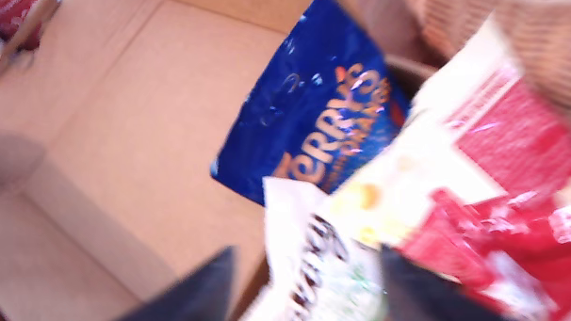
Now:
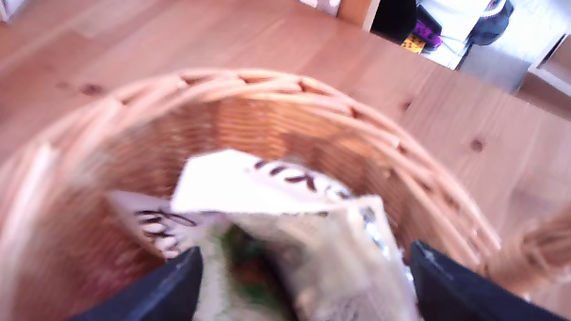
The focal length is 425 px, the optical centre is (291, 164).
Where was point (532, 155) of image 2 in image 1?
out of view
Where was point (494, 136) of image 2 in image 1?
out of view
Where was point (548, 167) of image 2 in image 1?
out of view
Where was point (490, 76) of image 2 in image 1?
out of view
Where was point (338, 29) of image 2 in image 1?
out of view
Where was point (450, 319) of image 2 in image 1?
on the gripper
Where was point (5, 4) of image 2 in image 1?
out of view
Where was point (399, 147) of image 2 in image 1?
out of view
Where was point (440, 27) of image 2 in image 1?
out of view
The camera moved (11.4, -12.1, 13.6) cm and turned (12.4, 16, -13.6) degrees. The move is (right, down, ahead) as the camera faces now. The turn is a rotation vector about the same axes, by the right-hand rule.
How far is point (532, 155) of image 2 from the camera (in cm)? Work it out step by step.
In image 1: out of view, so can't triangulate
Depth by eye ≈ 32.6 cm
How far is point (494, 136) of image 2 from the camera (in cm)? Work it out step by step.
In image 1: out of view, so can't triangulate
Depth by eye ≈ 33.5 cm
